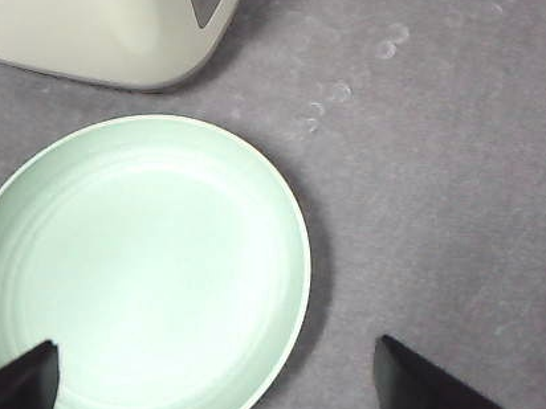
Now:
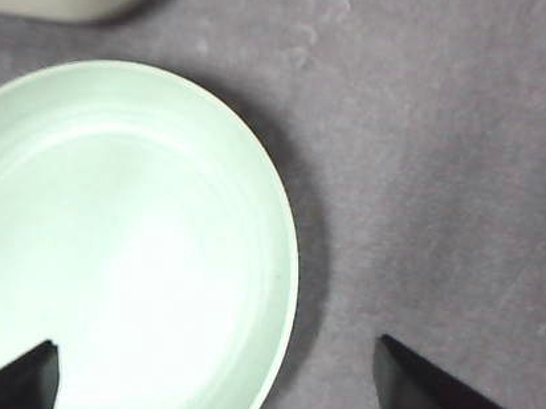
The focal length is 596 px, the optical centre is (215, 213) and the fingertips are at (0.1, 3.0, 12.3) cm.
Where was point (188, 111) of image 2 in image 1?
[227, 155]
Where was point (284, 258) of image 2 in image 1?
[299, 268]
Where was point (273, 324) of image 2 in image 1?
[287, 319]
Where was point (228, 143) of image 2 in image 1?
[258, 179]
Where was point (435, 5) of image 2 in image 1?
[414, 94]
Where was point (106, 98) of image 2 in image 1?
[160, 145]
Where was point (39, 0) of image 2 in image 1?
[113, 69]
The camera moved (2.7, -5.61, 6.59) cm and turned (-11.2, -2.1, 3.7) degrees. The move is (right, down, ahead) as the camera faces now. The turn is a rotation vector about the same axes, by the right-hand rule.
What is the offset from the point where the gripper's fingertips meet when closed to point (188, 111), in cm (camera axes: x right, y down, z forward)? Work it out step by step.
Match in image 1: (227, 155)
Lens distortion: small
Without the rotation = (227, 155) rotated by (11.2, 2.1, -3.7) degrees = (242, 32)
Parallax in y = 32 - 111 = -79 px
Pixels from centre = 32 - 213 = -181 px
Depth = (focal length · move down - pixels from centre · move ahead) / parallax = (596 · (-5.61) - (-181) · 6.59) / (-79) = (-3343.56 - (-1192.79)) / (-79) = -2150.77 / (-79) = 27.2 cm
Right of the camera = (x - centre x) · depth / focal length = (188 - 215) · 27.2 / 596 = -1.2 cm
Down from the camera = (y - centre y) · depth / focal length = (111 - 213) · 27.2 / 596 = -4.7 cm
From the fingertips = (right, down, depth) - fingertips = (-1.2, -4.7, 27.2) - (0.1, 3.0, 12.3) = (-1.3, -7.7, 14.9) cm
Would the fingertips close on that exact spot? no
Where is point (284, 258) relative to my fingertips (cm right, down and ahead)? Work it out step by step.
Match in image 1: (299, 268)
Lens distortion: small
Without the rotation = (299, 268) rotated by (11.2, 2.1, -3.7) degrees = (321, 145)
Parallax in y = 145 - 258 = -113 px
Pixels from centre = 145 - 213 = -68 px
Depth = (focal length · move down - pixels from centre · move ahead) / parallax = (596 · (-5.61) - (-68) · 6.59) / (-113) = (-3343.56 - (-448.12)) / (-113) = -2895.44 / (-113) = 25.6 cm
Right of the camera = (x - centre x) · depth / focal length = (284 - 215) · 25.6 / 596 = 3.0 cm
Down from the camera = (y - centre y) · depth / focal length = (258 - 213) · 25.6 / 596 = 1.9 cm
From the fingertips = (right, down, depth) - fingertips = (3.0, 1.9, 25.6) - (0.1, 3.0, 12.3) = (2.9, -1.1, 13.3) cm
Would the fingertips close on that exact spot? no
